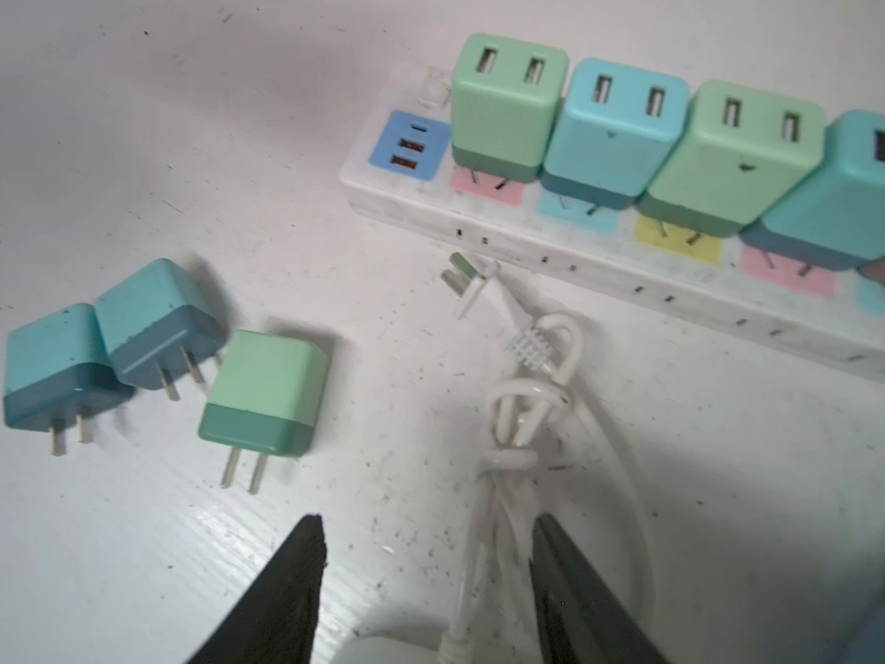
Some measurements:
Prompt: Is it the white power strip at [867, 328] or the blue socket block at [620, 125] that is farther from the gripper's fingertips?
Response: the white power strip

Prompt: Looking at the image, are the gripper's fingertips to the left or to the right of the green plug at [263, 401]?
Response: right

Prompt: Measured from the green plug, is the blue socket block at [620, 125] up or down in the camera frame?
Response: up

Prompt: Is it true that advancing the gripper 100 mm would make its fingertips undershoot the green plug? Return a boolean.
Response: false

